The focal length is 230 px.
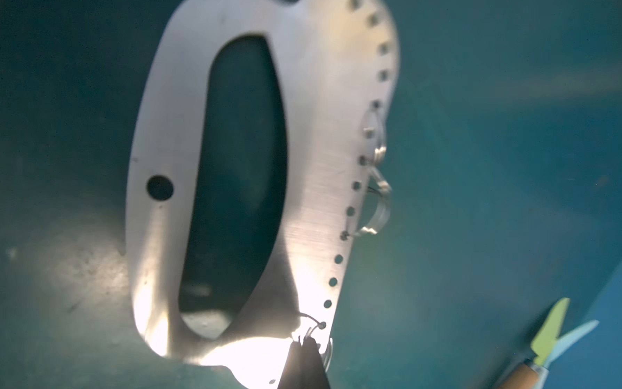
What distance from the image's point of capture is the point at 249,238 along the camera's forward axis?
0.331ft

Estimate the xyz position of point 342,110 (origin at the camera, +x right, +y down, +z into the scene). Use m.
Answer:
(0.013, -0.032, 0.100)

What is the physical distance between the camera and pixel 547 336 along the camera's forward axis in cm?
31.0

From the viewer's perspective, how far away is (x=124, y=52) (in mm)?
69

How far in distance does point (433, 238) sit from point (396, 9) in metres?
0.123

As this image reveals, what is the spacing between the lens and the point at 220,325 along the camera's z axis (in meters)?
0.105

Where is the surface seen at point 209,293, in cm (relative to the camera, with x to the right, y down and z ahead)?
(-4.5, 4.1, 9.9)

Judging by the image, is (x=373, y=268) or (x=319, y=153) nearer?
(x=319, y=153)

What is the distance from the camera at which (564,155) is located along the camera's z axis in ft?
0.678

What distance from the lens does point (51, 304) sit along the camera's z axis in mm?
74

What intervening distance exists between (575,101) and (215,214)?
0.865 ft

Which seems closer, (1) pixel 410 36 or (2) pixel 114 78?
(2) pixel 114 78

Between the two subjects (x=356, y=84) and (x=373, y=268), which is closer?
(x=356, y=84)

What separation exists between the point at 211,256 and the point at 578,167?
0.315 meters

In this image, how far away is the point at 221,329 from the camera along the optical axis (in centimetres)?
10.6

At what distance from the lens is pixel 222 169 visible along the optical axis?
0.293ft

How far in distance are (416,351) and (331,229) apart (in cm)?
16.0
